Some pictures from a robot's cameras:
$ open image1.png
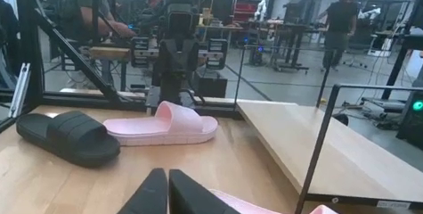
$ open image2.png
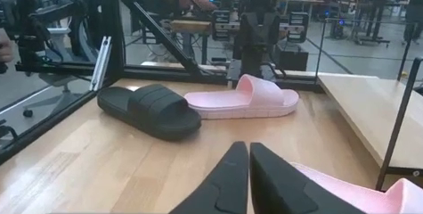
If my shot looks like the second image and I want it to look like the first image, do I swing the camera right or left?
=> Right.
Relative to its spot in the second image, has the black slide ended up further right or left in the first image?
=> Left.
